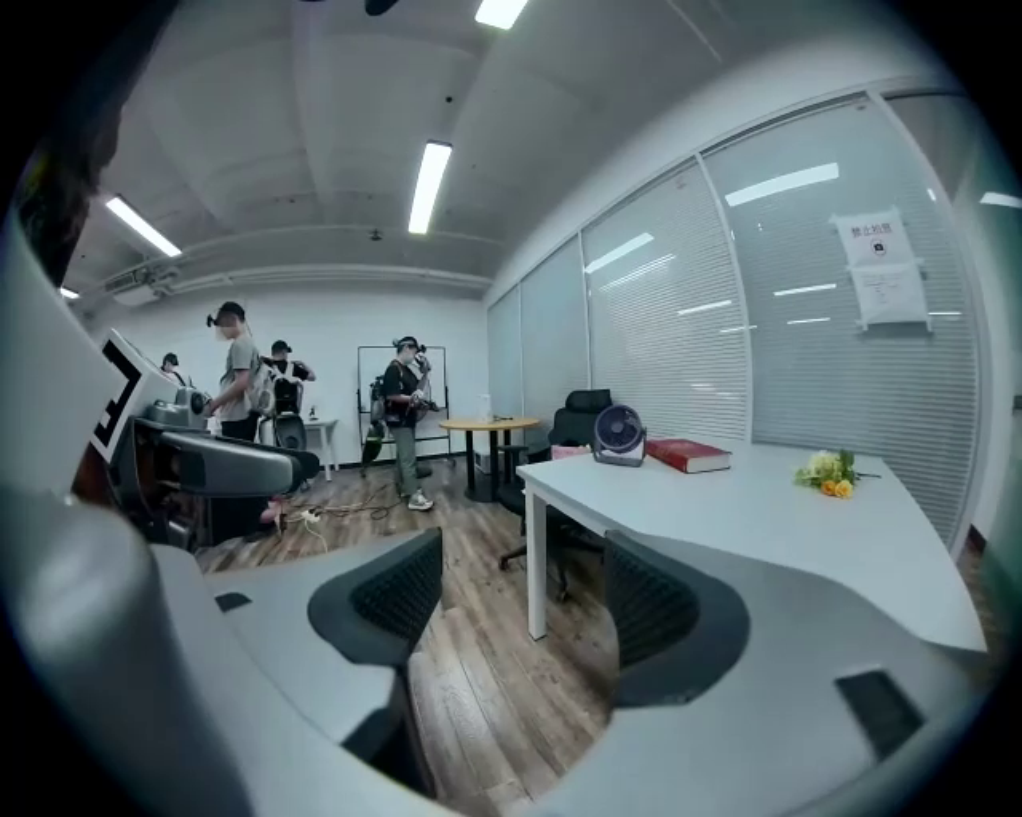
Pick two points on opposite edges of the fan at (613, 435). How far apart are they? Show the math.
True span ≈ 16.8 cm
Edge pixels: (593, 435), (645, 435)
Span in the image = 645 − 593 = 52 px
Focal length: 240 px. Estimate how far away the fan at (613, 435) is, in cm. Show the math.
Depth = focal length × true span ÷ span in the image = 240 × 16.8 ÷ 52 = 77.5 cm
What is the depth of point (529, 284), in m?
2.58
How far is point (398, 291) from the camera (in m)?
3.39
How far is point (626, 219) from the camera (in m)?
1.35
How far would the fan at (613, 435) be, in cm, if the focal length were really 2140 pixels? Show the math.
Depth = focal length × true span ÷ span in the image = 2140 × 16.8 ÷ 52 = 691.4 cm
